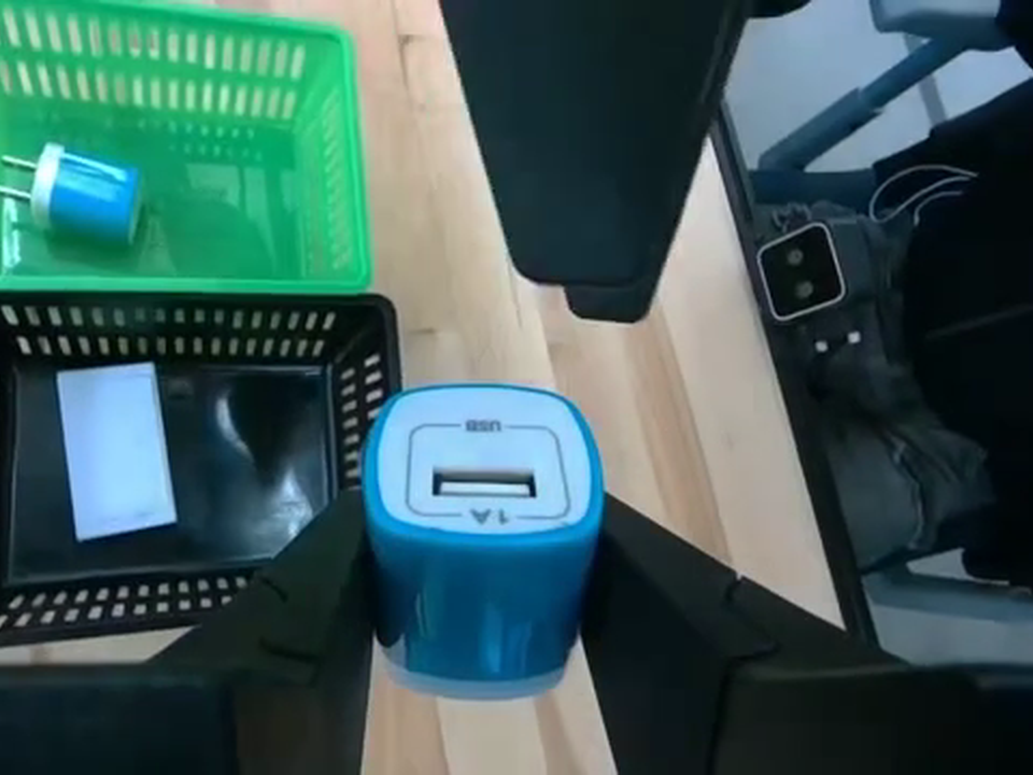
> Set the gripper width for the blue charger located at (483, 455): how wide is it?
Looks like 0.026 m.
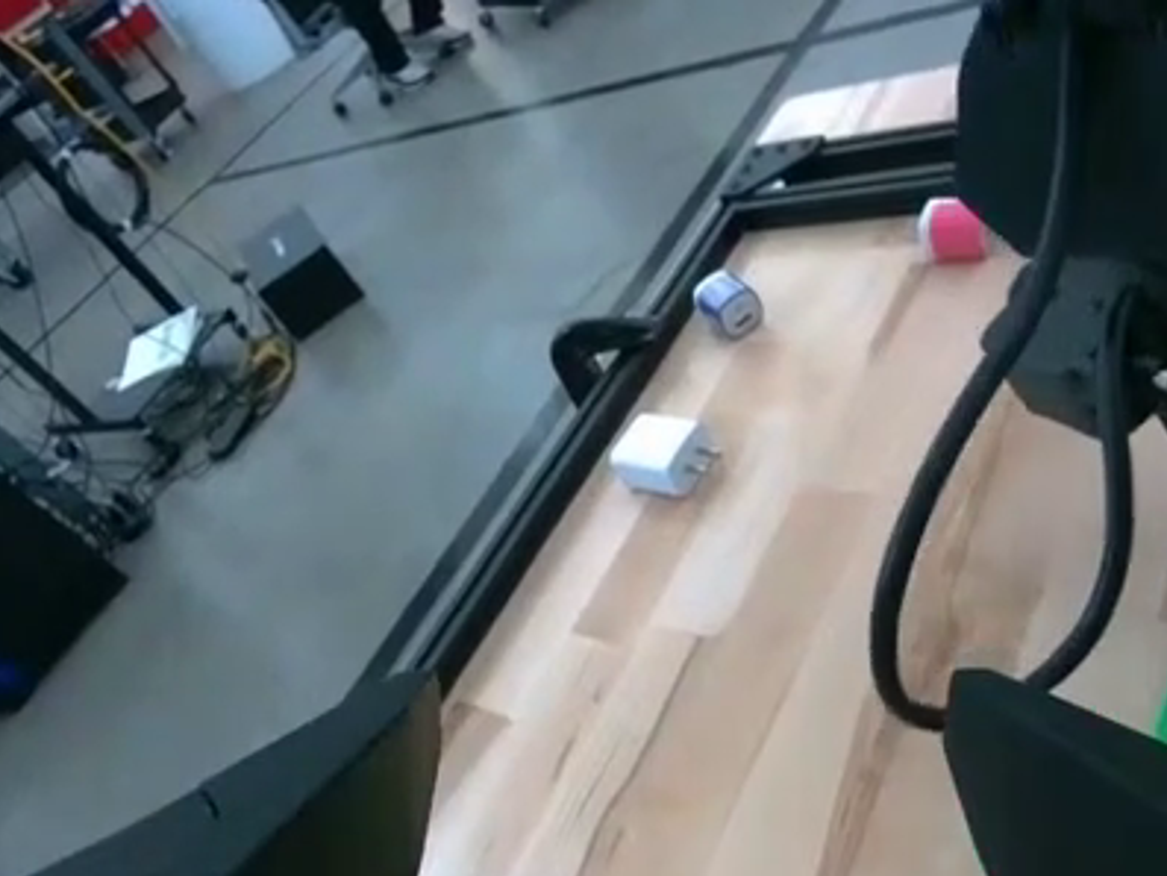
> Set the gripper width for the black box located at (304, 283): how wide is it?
Looks like 0.264 m.
